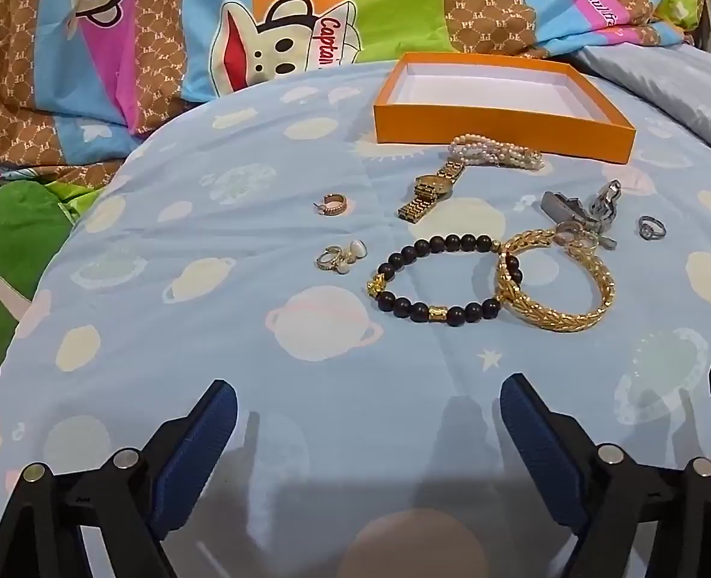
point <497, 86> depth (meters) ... 0.345
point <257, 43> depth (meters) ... 0.405
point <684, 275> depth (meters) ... 0.145
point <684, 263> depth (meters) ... 0.150
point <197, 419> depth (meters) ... 0.089
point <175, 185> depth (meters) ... 0.274
